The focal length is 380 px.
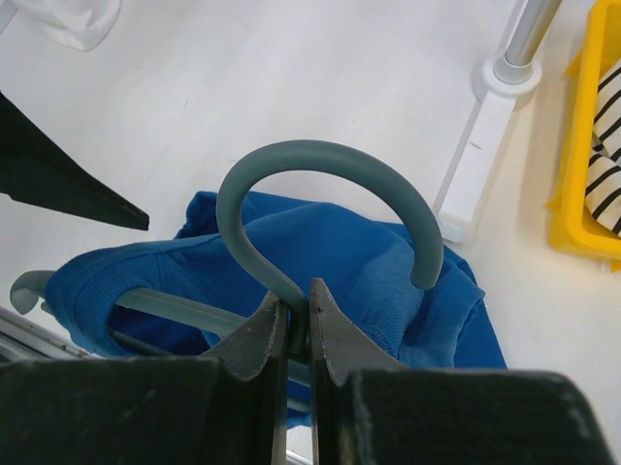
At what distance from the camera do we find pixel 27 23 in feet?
1.613

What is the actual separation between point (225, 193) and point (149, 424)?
2.94 inches

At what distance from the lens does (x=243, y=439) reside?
0.038 m

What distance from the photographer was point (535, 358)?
0.314 meters

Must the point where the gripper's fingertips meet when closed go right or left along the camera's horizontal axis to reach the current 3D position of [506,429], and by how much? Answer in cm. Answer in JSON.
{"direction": "right", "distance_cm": 2.0}

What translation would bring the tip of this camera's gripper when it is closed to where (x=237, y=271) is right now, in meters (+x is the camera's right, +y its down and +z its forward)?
(-0.040, 0.001, 0.078)

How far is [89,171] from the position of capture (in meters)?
0.415

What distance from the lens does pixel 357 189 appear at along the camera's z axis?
377 millimetres

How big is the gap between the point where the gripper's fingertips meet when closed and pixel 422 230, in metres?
0.065

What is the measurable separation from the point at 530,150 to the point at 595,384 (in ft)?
0.705

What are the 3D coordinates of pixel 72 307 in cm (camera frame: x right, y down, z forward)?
(-10.3, 3.1, 16.2)

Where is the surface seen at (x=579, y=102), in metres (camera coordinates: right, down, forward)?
(0.228, -0.113, 0.318)

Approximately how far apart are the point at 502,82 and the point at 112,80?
1.421 feet

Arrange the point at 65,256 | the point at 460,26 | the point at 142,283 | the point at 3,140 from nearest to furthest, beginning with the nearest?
1. the point at 3,140
2. the point at 142,283
3. the point at 65,256
4. the point at 460,26

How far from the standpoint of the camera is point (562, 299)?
32.6 cm

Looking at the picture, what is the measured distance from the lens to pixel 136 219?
0.612 ft

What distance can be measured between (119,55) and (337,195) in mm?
327

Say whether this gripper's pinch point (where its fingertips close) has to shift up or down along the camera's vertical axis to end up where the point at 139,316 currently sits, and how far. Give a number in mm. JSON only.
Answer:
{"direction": "down", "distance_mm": 20}

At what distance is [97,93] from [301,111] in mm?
248

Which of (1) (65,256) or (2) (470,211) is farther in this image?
(1) (65,256)

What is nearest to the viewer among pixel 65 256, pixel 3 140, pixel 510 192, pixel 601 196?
pixel 3 140

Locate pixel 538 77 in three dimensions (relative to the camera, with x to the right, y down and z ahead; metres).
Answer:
(0.219, -0.153, 0.362)

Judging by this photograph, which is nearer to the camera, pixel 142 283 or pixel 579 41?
pixel 142 283

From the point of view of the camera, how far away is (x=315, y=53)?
43.1cm

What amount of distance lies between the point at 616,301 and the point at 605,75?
0.198 meters

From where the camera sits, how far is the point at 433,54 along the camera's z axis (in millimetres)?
414
